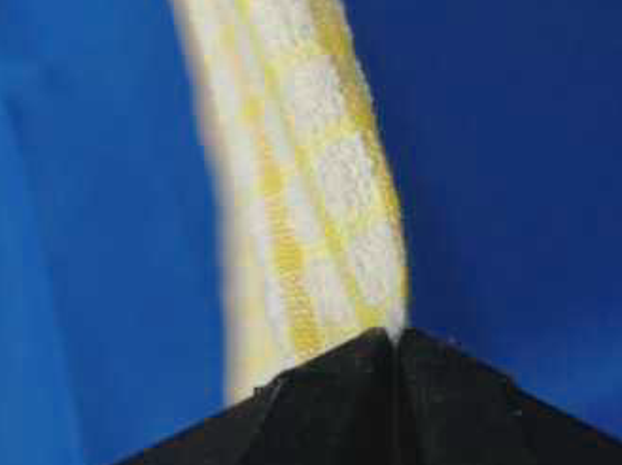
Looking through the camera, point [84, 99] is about 329 millimetres away.
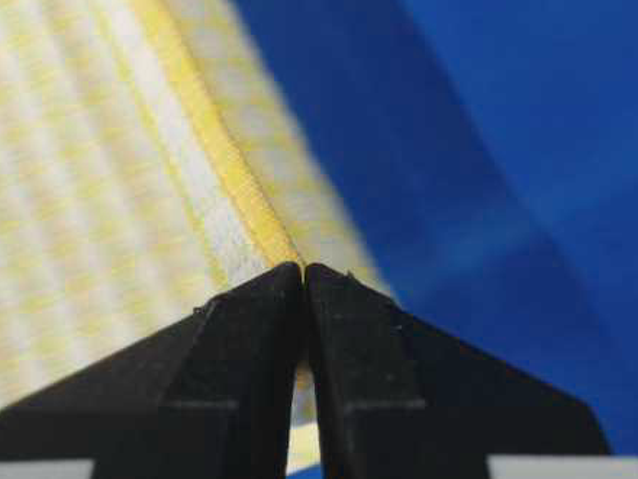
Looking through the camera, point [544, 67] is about 262 millimetres away.
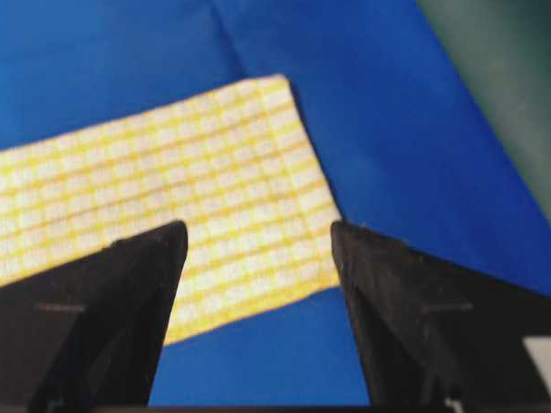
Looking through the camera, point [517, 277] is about 320 millimetres away.
